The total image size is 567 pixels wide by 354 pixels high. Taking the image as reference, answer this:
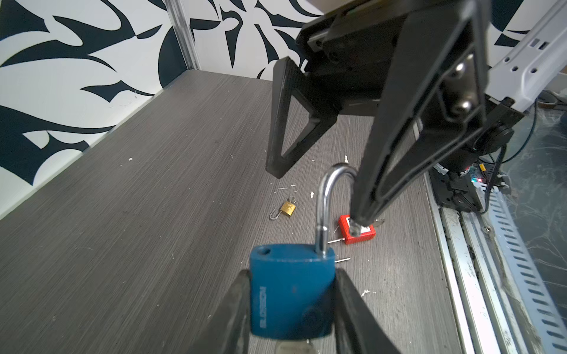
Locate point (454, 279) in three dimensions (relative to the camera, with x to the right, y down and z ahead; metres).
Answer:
(0.233, 0.149, 0.284)

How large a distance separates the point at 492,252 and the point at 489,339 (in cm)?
12.0

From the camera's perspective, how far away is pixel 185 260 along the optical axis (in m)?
0.293

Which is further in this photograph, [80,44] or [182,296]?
[80,44]

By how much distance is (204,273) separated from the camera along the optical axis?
283mm

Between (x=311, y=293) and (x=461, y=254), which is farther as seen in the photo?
(x=461, y=254)

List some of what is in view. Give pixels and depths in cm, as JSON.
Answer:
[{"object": "padlock", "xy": [291, 294], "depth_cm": 8.4}, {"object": "shackle", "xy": [322, 199], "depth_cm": 8.9}]

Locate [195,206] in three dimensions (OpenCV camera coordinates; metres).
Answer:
(-0.169, 0.062, 0.352)

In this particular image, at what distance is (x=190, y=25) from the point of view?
652mm

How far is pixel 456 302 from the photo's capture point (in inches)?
10.49

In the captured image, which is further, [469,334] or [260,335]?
[469,334]

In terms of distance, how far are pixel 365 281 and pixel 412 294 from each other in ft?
0.210

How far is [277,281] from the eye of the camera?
8.3cm

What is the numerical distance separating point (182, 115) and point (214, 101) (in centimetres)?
9.2

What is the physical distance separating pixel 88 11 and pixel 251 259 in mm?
661

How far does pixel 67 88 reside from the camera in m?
0.422

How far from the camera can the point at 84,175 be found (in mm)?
395

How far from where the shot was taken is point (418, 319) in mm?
255
